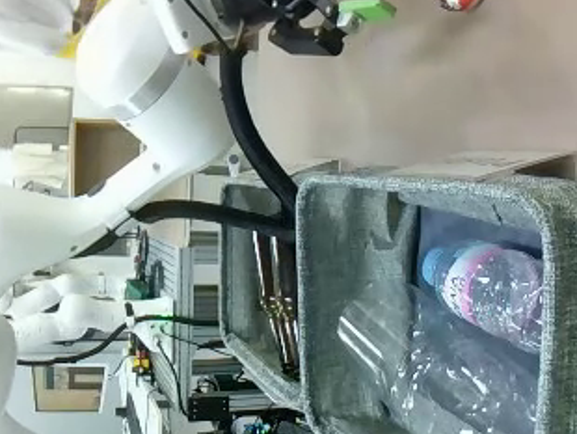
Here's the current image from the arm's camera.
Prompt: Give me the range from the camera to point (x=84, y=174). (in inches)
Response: Around 101.9 inches.

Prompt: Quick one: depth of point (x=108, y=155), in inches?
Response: Its depth is about 100.7 inches.

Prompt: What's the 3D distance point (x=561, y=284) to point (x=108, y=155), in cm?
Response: Best guess: 242.4 centimeters.

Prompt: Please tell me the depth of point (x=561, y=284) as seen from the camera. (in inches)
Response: The depth is 11.6 inches.

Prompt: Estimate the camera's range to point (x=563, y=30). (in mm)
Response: Approximately 410 millimeters.

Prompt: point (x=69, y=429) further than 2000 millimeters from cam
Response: yes

